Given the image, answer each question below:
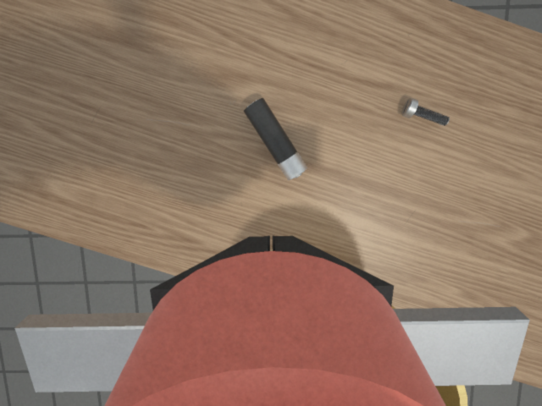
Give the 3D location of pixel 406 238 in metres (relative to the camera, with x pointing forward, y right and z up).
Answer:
(0.226, 0.089, -0.023)

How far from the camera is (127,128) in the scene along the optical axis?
0.216 meters

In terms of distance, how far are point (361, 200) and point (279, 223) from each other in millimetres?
55

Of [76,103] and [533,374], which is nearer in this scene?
[76,103]

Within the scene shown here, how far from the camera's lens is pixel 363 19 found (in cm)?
20.3

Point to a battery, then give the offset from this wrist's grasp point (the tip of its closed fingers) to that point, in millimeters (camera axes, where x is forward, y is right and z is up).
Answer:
[275, 139], offset (55, 3, 54)

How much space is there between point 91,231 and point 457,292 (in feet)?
0.813

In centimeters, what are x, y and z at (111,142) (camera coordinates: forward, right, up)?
(21.8, -10.1, 3.8)

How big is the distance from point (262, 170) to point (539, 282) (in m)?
0.199

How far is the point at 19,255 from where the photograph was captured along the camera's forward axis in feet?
0.762

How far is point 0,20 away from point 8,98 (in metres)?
0.045

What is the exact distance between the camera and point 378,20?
20.3 centimetres

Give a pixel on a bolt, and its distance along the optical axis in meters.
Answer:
[423, 112], 0.204 meters

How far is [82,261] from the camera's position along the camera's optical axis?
23.2 cm

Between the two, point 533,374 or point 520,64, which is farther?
point 533,374

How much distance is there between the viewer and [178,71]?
0.210 metres

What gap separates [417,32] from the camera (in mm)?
204

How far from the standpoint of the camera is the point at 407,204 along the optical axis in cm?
22.2
